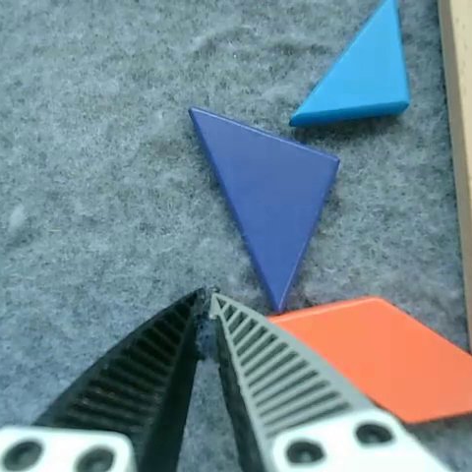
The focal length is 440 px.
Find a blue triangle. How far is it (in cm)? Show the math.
Location: (365, 84)
Opposite edges: (339, 59), (404, 110)
Apparent span = √((404 − 339)² + (110 − 59)²) = 83 px
Physical span ≈ 2.4 cm
Distance = focal length × physical span / apparent span = 440 × 2.4 / 83 = 12.7 cm
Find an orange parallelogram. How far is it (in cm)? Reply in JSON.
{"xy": [411, 371], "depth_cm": 11.9}
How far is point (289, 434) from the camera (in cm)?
7.2
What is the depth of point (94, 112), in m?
0.14
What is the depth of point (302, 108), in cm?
12.8
